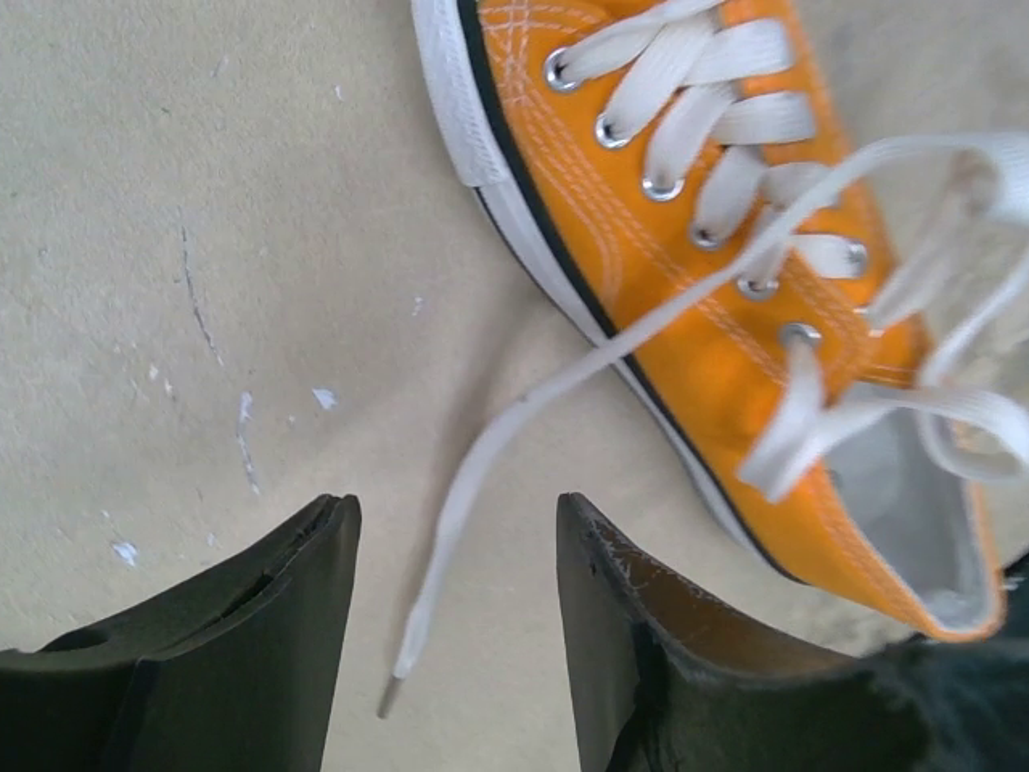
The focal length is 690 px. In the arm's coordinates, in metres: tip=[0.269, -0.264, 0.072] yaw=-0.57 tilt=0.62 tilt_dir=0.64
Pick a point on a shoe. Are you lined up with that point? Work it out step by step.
Shoe: at (643, 137)
Where the gripper would land if lowered vertically: (413, 425)
Offset right in the picture ≈ 0.046 m
Offset up in the picture ≈ 0.078 m
Picture right, in the arm's axes = (cos(yaw), sin(yaw)) = (cos(-0.57), sin(-0.57)) = (0.842, -0.540)
Picture up, in the arm's axes = (-sin(yaw), cos(yaw)) = (0.540, 0.842)
Move = offset right × picture right + offset up × picture up = 0.046 × (0.842, -0.540) + 0.078 × (0.540, 0.842) = (0.081, 0.041) m
Goal = tip + move = (0.269, -0.264) + (0.081, 0.041) = (0.350, -0.223) m
Length of the move = √(0.081² + 0.041²) = 0.091 m
Lined up (within 0.02 m)? 0.091 ≥ 0.02, so no
